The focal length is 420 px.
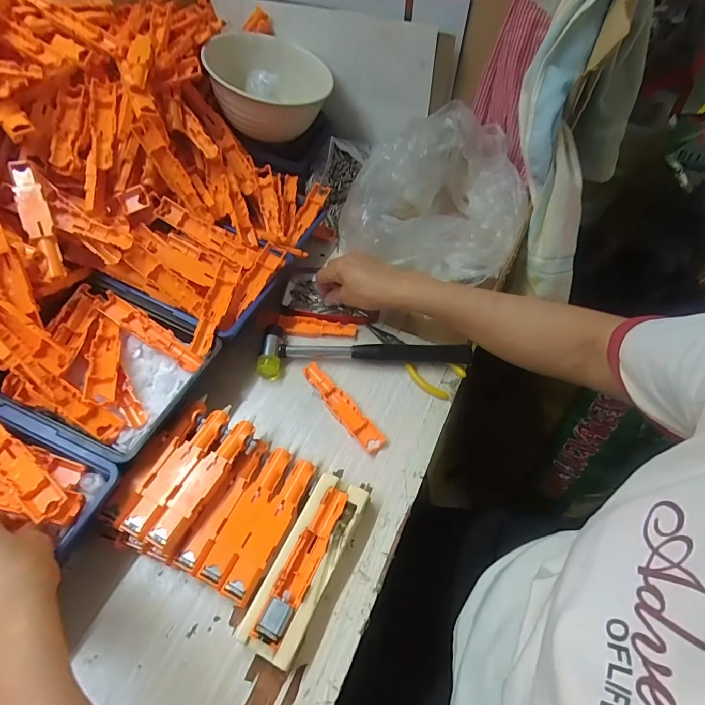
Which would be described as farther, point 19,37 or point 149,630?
point 19,37

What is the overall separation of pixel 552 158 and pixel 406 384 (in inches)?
11.06

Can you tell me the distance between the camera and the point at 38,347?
358 mm

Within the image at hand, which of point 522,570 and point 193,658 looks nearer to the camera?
point 193,658

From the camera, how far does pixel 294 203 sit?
1.863 ft

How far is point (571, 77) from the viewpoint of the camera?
0.407 m

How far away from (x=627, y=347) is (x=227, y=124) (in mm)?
548

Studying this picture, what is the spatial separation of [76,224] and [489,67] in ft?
1.676

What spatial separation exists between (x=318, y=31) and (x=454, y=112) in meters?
0.245

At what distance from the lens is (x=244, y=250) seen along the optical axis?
479mm

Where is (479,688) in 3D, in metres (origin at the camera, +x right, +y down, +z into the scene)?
(0.105, 0.278, 0.344)

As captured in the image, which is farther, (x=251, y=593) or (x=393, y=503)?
(x=393, y=503)

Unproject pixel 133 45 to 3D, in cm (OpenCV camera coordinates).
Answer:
(-25.0, -35.0, 47.3)

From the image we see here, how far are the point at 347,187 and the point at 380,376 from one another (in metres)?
0.317

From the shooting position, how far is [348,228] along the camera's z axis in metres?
0.506

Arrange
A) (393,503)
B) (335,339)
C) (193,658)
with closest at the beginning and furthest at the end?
(193,658)
(393,503)
(335,339)

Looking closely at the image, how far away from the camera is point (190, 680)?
11.95 inches

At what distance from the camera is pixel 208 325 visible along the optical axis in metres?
0.415

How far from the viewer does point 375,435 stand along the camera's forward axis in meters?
0.418

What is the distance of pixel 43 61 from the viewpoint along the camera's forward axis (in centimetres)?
40.7

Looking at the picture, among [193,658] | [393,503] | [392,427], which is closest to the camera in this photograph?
[193,658]

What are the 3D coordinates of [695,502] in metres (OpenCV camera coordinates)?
(0.185, 0.081, 0.224)

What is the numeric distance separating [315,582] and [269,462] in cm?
10.8
